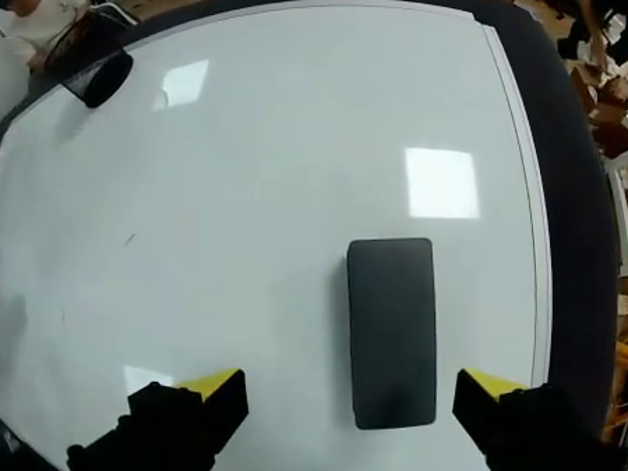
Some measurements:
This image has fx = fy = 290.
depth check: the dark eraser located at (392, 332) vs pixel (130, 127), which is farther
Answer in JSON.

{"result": "pixel (130, 127)"}

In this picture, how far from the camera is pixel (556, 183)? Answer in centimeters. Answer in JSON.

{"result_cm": 18.8}

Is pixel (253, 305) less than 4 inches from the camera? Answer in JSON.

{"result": false}

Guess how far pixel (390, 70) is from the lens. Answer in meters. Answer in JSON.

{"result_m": 0.223}

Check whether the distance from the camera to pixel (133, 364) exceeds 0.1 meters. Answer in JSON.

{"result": true}

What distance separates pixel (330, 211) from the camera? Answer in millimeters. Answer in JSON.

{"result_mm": 203}

